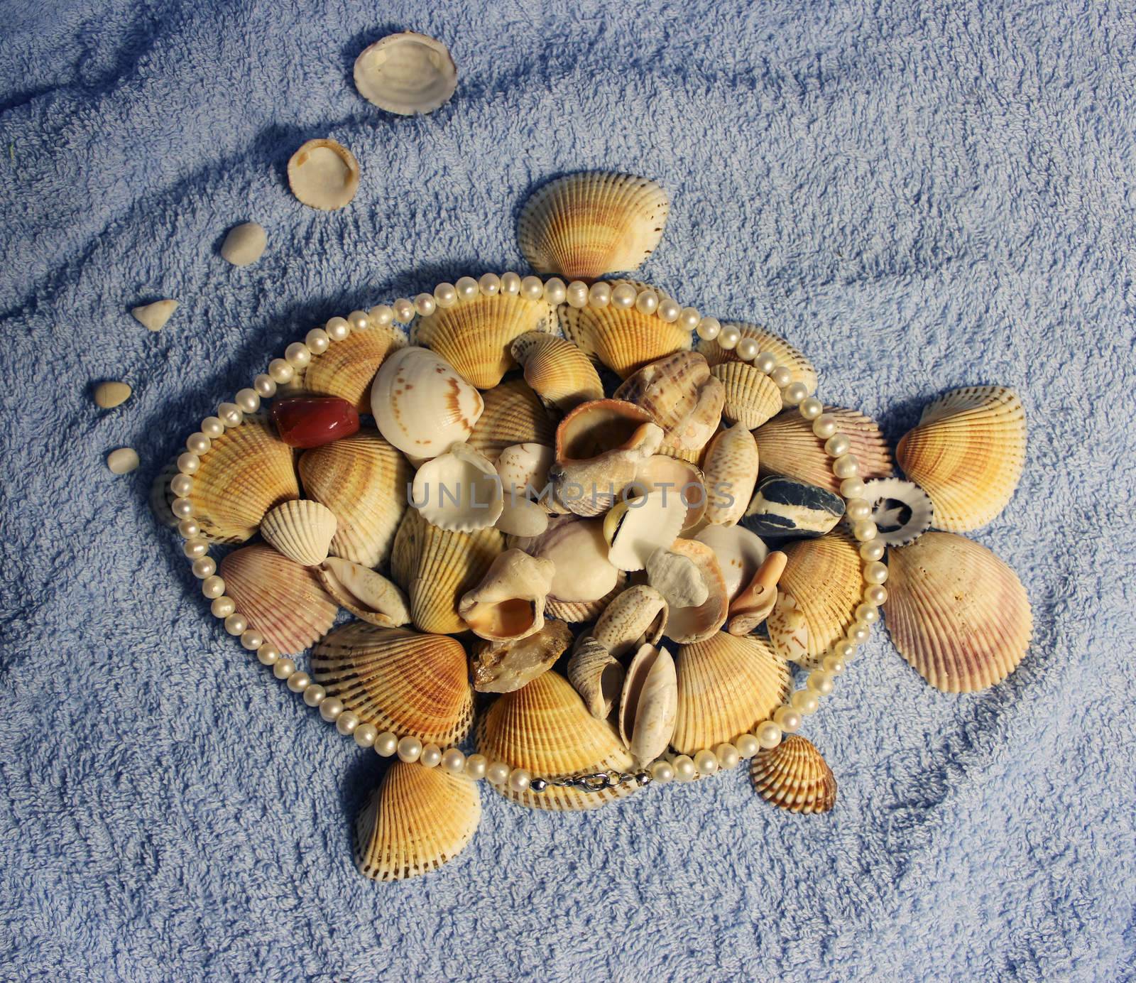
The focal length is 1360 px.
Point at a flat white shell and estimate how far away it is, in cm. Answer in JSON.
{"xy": [406, 74], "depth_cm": 33.3}
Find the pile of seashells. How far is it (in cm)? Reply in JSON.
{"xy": [588, 534], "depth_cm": 31.9}
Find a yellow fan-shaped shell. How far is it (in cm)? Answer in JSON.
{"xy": [552, 742], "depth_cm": 31.7}
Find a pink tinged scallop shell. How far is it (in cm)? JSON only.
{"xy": [957, 613], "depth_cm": 32.6}
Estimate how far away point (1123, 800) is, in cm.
34.0
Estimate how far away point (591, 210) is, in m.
0.321
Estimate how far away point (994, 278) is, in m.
0.338
